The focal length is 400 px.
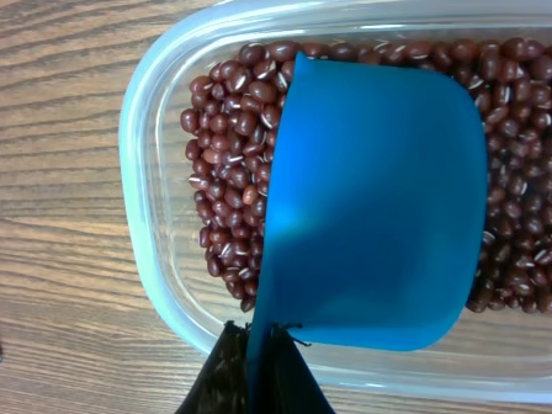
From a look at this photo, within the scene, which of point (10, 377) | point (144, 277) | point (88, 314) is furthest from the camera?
point (10, 377)

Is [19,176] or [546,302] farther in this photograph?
[19,176]

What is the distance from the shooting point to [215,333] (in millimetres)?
136

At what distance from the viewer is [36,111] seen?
19.8cm

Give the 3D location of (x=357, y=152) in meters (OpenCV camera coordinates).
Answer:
(0.020, -0.013, 0.099)

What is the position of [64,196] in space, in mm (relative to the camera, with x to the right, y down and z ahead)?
(-114, -6, 212)

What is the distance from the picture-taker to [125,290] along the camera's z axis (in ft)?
0.742

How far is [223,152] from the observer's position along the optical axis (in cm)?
13.6

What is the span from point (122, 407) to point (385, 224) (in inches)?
9.49

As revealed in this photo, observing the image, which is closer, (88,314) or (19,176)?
(19,176)

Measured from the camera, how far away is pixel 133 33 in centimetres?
17.7

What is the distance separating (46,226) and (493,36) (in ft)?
0.749

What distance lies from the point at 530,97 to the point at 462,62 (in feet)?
0.075

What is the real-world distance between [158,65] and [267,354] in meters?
0.077

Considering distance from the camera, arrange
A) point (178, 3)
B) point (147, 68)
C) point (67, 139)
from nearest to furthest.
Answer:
1. point (147, 68)
2. point (178, 3)
3. point (67, 139)

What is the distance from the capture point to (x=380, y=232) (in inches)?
3.91

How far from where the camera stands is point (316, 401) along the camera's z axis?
0.200 ft

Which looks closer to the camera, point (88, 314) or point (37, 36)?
point (37, 36)

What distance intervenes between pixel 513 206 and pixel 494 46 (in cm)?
5.2

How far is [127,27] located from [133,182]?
0.316 ft

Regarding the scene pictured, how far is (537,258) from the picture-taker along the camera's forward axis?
13.6cm

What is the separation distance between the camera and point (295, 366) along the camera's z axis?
7.2cm

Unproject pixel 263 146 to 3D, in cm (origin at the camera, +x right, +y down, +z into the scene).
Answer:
(-0.4, -2.0, 13.3)
